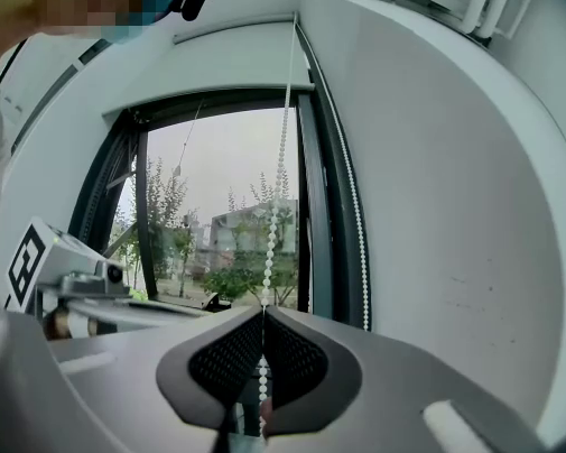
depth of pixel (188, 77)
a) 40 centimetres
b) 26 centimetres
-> a) 40 centimetres
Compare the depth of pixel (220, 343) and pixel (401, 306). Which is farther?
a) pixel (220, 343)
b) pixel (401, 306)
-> b) pixel (401, 306)
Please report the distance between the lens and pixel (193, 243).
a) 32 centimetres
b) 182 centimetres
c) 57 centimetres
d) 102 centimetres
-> c) 57 centimetres
